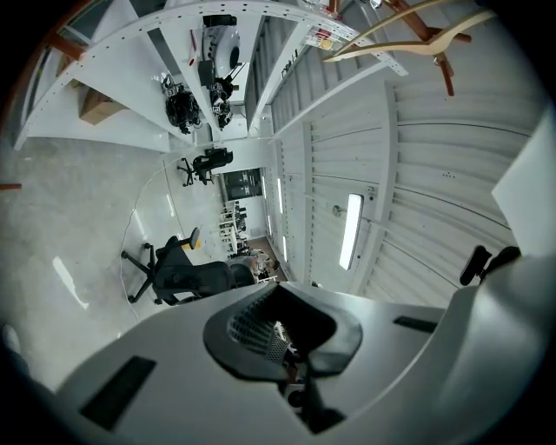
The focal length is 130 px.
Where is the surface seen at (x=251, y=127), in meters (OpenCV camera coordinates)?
(-0.311, -1.053, 1.260)

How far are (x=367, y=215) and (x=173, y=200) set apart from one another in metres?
2.959

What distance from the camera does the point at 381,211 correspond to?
127.6cm

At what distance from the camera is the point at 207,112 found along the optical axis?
71.4cm

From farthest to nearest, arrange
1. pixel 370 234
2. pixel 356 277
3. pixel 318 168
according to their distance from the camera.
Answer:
pixel 318 168, pixel 356 277, pixel 370 234

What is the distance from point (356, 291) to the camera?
1.890 meters

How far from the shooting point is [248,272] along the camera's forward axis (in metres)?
0.891

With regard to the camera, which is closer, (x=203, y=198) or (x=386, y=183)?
(x=386, y=183)

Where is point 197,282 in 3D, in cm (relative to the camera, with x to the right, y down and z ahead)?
(-56.1, 41.2, 77.0)

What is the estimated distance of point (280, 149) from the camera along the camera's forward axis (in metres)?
3.939

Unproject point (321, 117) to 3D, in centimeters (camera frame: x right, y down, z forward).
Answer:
(80.0, -197.3, 203.9)

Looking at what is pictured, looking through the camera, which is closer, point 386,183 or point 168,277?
point 168,277

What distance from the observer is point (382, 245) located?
59.59 inches

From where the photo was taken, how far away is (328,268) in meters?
2.957

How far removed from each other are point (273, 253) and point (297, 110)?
408.1 centimetres

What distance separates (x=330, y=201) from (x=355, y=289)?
1.694 m

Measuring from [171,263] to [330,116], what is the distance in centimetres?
293.6

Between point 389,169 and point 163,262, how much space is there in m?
2.206

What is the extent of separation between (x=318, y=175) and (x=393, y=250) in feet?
6.572

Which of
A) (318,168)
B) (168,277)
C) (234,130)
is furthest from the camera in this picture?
(234,130)

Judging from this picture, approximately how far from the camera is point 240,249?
398.2cm

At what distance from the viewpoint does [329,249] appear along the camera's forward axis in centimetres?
279.8
